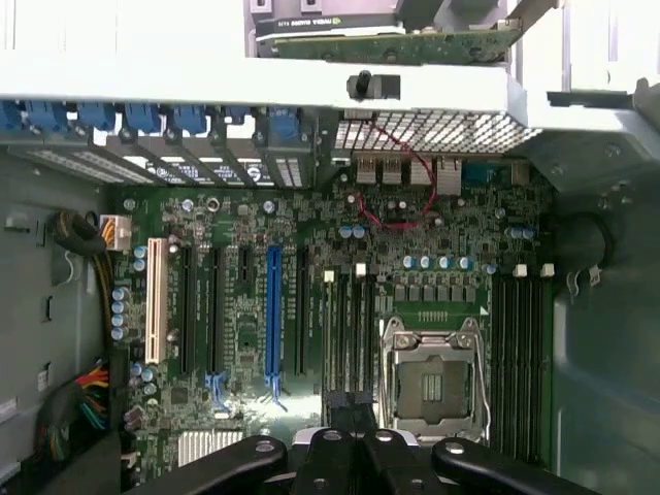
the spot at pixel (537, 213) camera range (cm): 30.4
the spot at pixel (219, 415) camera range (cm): 29.0
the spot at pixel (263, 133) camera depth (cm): 18.7
